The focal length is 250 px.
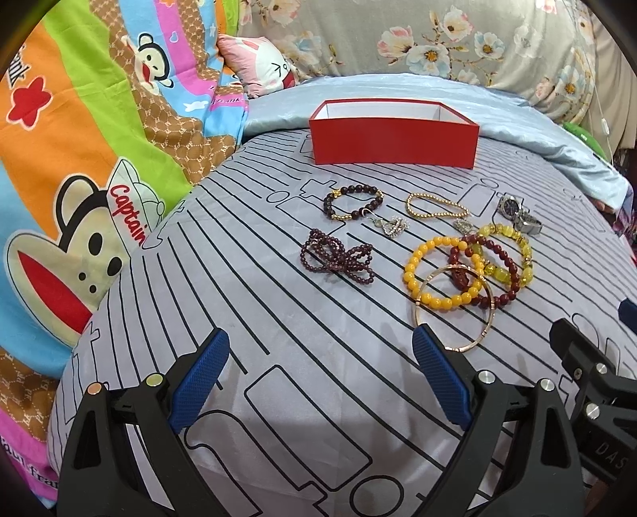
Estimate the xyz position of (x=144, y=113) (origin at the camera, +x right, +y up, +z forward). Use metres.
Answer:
(-0.298, 0.249, 0.283)

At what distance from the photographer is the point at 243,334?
0.488 feet

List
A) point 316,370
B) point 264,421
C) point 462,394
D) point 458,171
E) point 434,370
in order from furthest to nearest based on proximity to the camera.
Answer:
1. point 458,171
2. point 316,370
3. point 264,421
4. point 434,370
5. point 462,394

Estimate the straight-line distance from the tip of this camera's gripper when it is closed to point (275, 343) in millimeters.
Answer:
34

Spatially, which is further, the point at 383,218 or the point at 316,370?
the point at 383,218

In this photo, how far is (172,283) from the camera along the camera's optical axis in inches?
7.35

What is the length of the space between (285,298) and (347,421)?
0.09 metres

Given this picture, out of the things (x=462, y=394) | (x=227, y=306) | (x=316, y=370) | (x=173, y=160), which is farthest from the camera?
(x=173, y=160)

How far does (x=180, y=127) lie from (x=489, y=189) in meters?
0.52

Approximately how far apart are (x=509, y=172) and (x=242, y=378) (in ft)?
1.33

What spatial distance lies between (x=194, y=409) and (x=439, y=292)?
15.9cm

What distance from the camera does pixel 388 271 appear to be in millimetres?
174

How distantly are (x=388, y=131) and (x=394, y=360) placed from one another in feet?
0.86

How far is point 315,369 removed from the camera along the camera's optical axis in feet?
0.42

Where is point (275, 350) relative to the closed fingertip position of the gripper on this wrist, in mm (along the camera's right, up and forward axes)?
(-26, -21, 8)

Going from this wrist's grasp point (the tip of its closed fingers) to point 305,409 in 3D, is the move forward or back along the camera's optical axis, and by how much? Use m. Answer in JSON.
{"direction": "back", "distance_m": 0.019}

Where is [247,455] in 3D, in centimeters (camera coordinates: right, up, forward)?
(-3.7, -10.3, 9.2)

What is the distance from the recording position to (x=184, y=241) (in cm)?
22.8

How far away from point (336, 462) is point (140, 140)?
0.42m

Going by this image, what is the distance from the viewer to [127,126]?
238 millimetres

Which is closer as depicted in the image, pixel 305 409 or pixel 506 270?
pixel 305 409

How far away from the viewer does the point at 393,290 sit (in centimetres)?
16.1

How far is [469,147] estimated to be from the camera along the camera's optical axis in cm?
25.5

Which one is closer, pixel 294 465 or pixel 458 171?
pixel 294 465

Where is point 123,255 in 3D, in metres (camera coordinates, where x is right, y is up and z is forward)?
(-0.231, 0.004, 0.222)

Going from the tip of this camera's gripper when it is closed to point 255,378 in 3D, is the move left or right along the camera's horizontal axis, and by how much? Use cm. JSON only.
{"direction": "left", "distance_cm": 3.6}

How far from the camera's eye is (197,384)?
0.255ft
